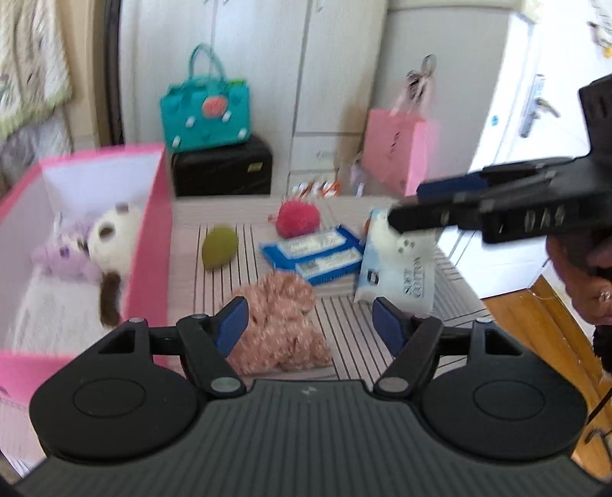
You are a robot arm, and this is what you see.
Provide the 3D position vector of the green sponge in the camera's frame, axes x right, y down, z forward, in centimetres. (-9.9, 1.3, 31.0)
What would the coordinates of the white tissue pack be in the camera's reference frame (x right, y down, z forward), in centimetres? (10.5, 3.7, 32.3)
